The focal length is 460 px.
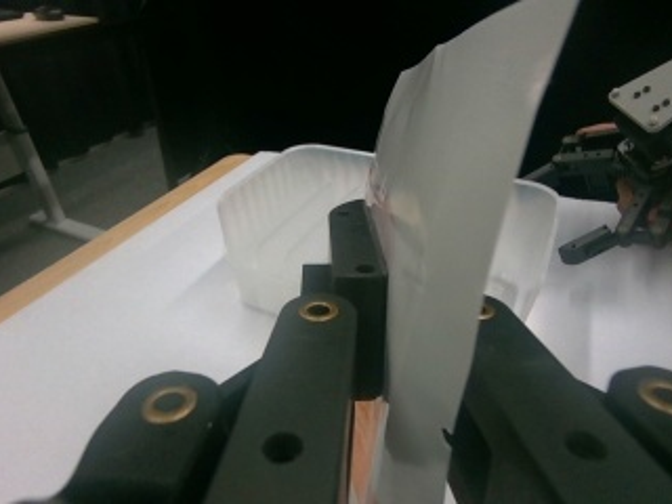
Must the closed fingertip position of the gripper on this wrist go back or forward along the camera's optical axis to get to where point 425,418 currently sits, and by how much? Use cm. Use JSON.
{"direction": "back", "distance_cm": 4.1}

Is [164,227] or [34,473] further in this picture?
[164,227]

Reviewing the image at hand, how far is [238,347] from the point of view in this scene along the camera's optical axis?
0.35 meters

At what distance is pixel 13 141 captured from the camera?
5.011 feet

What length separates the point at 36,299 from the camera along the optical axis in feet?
1.34

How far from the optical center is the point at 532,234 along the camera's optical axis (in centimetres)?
35.4

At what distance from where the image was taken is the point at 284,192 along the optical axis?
0.42 metres

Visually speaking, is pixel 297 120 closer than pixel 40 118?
Yes

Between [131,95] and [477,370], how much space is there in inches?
109.89

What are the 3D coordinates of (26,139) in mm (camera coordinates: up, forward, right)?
(384, 1554, -1058)

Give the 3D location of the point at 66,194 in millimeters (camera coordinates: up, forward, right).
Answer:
(252, 1988, -1177)

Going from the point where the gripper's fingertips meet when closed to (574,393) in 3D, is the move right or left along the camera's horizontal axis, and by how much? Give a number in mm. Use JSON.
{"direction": "right", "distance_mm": 25}

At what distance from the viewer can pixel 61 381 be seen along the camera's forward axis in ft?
1.06

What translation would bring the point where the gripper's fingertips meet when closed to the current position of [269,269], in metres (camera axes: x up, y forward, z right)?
(-0.018, 0.241, -0.056)

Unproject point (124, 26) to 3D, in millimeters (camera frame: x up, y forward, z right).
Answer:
(608, 1224, -568)

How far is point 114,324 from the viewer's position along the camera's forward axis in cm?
37.1

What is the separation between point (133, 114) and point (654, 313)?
266.8 cm

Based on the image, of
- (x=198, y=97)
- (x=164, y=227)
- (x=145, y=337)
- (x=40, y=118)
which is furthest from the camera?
(x=40, y=118)

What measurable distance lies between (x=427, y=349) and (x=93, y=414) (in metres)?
0.31

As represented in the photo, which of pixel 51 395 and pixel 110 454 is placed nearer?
pixel 110 454

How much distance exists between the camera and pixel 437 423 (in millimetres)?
66

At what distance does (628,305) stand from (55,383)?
0.45 m

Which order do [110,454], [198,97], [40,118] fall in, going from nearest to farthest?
[110,454] < [198,97] < [40,118]

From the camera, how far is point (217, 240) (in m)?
0.47

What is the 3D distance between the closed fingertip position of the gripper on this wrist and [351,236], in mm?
6

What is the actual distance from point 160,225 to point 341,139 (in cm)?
90.5

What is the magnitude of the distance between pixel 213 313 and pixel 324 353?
0.33m
